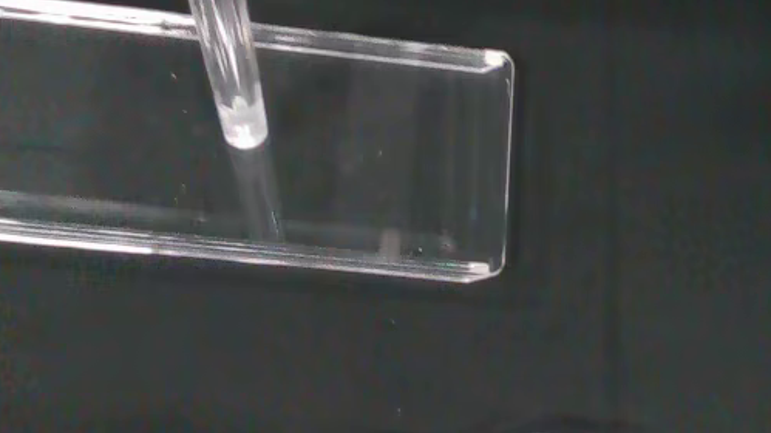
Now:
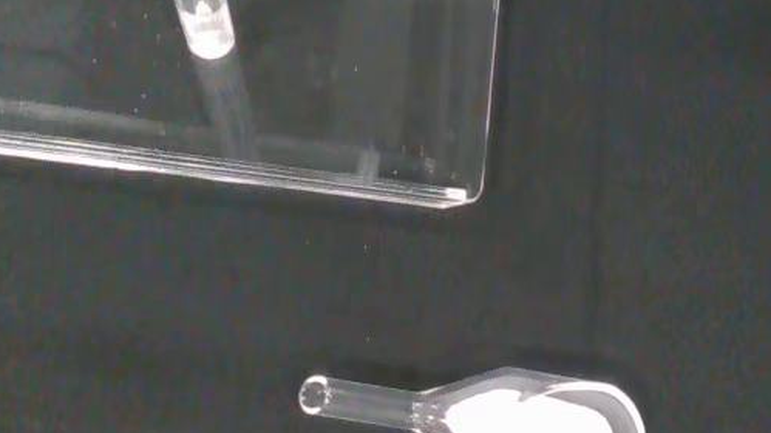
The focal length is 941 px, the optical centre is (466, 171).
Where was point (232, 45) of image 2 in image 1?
[266, 136]
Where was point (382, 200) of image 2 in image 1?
[408, 276]
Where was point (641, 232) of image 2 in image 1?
[657, 300]
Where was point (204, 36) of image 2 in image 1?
[240, 128]
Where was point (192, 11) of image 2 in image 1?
[229, 106]
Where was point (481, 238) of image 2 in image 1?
[504, 310]
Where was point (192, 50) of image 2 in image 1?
[228, 141]
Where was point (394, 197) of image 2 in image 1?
[420, 273]
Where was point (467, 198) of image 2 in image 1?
[490, 272]
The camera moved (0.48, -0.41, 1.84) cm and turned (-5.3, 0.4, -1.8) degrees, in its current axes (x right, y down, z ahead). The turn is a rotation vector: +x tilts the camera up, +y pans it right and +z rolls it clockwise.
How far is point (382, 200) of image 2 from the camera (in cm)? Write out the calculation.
Same point in image 1: (408, 276)
Lens distortion: small
With the camera's turn undone = (408, 276) rotated by (5.3, -0.4, 1.8) degrees = (400, 187)
Disparity in x = 400 - 382 = 18 px
Pixels from centre = 400 - 466 = -66 px
Depth = (focal length · move right - pixels from centre · move ahead) / disparity = (941 · 0.48 - (-66) · 1.84) / 18 = (451.68 - (-121.44)) / 18 = 573.12 / 18 = 31.8 cm
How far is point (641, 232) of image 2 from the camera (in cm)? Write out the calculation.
Same point in image 1: (657, 300)
Lens distortion: small
With the camera's turn undone = (657, 300) rotated by (5.3, -0.4, 1.8) degrees = (646, 218)
Disparity in y = 218 - 232 = -14 px
Pixels from centre = 218 - 171 = 47 px
Depth = (focal length · move down - pixels from centre · move ahead) / disparity = (941 · (-0.41) - 47 · 1.84) / (-14) = (-385.81 - 86.48) / (-14) = -472.29 / (-14) = 33.7 cm
